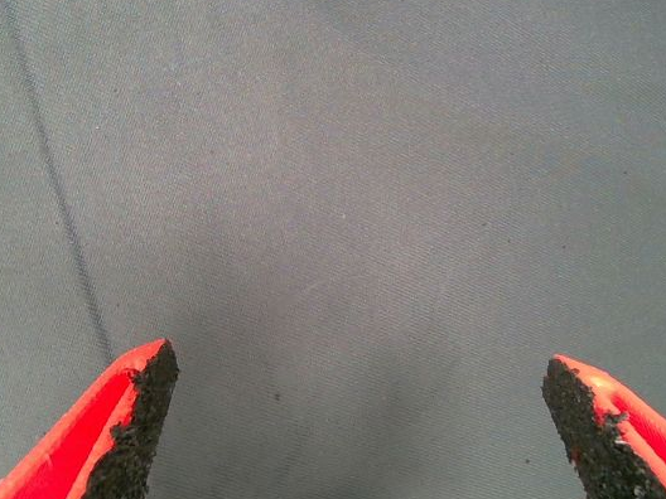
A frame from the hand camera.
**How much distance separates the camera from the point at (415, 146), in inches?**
7.1 in

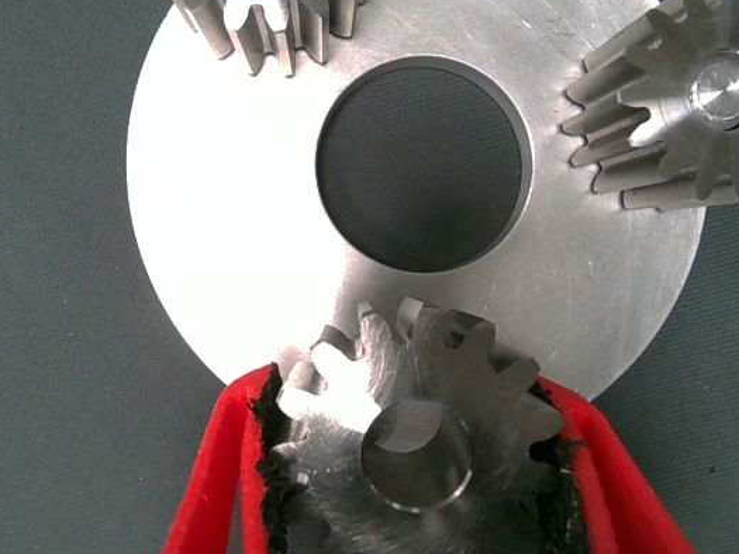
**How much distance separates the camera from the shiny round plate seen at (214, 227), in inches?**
4.8 in

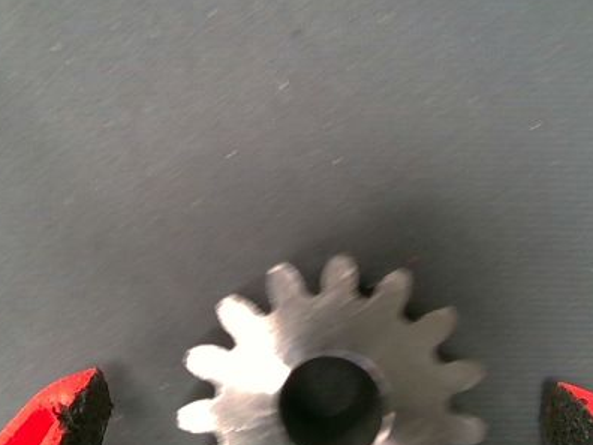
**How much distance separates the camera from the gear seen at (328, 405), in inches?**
3.8 in

